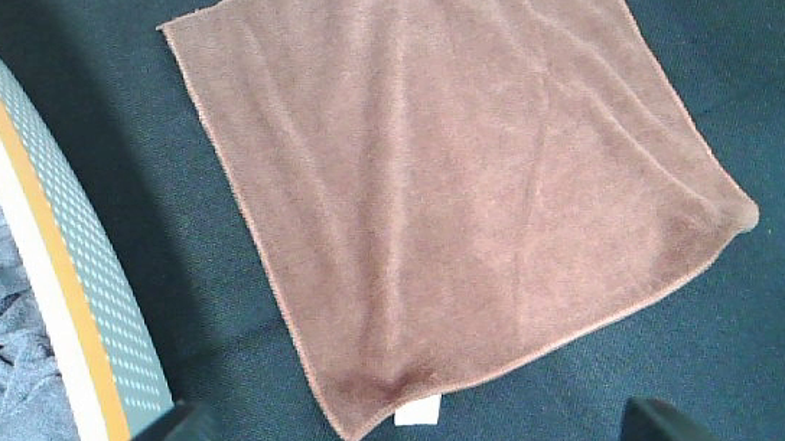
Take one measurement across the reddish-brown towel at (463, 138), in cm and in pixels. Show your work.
Real span ≈ 32.7 cm
Opposite edges: (254, 236), (650, 52)
Span in pixels = √((650 − 254)² + (236 − 52)²) = 437 px
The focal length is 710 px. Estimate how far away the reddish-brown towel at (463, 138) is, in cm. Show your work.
Depth = focal length × real span / span in pixels = 710 × 32.7 / 437 = 53.1 cm
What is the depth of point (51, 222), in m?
0.296
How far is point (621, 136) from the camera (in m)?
0.525
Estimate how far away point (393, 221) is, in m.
0.495
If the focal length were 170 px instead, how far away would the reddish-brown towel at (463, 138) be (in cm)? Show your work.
Depth = focal length × real span / span in pixels = 170 × 32.7 / 437 = 12.7 cm
